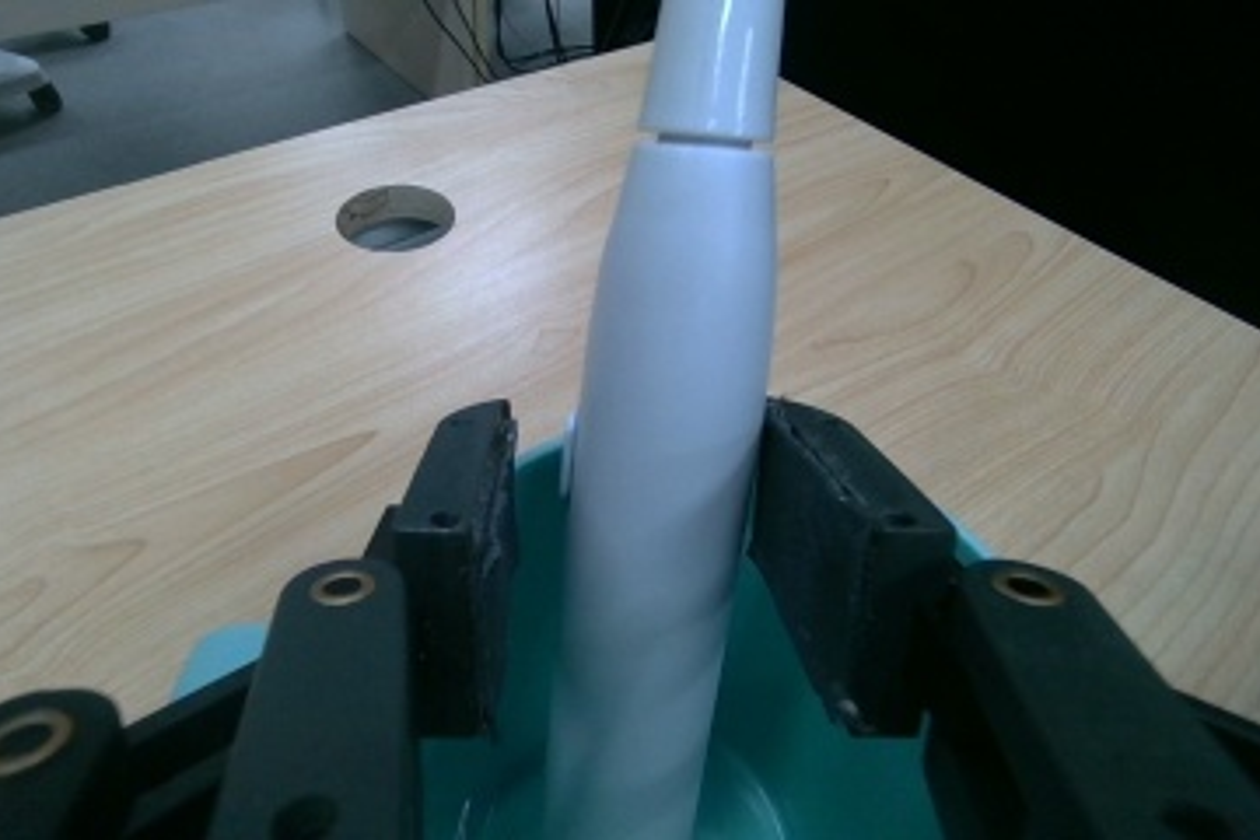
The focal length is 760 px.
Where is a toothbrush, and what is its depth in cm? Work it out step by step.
Location: (663, 456)
Endpoints: (581, 406), (757, 434)
Size in the image = √((757 - 581)² + (434 - 406)²) = 178 px
True size ≈ 2.2 cm
Distance from the camera = focal length × true size / size in the image = 760 × 2.2 / 178 = 9.4 cm
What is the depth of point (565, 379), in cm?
26.1
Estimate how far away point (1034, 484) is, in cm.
23.9
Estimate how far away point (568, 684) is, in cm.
10.5
